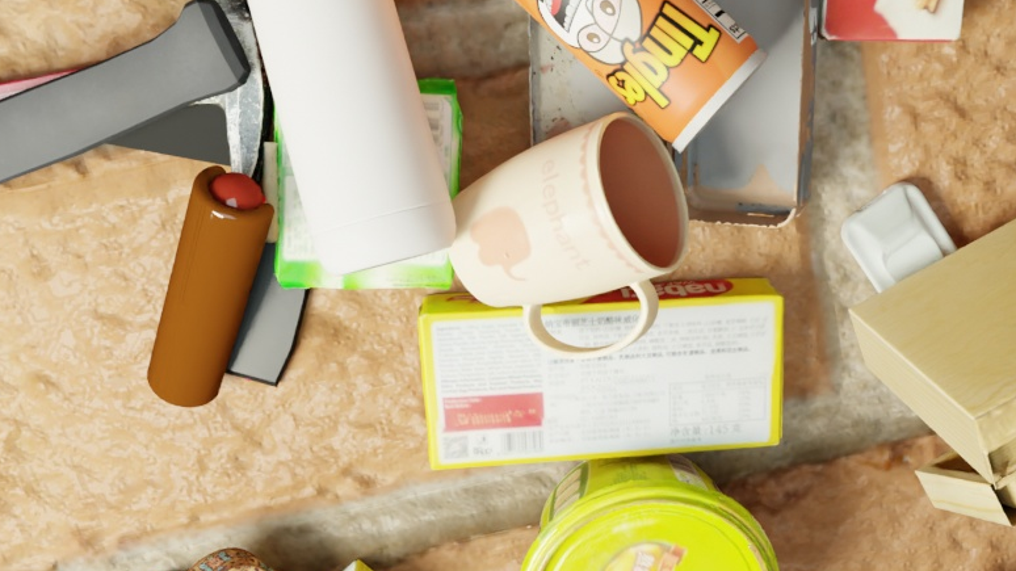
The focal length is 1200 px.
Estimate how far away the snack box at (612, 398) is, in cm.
67.9
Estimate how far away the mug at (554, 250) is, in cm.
60.5
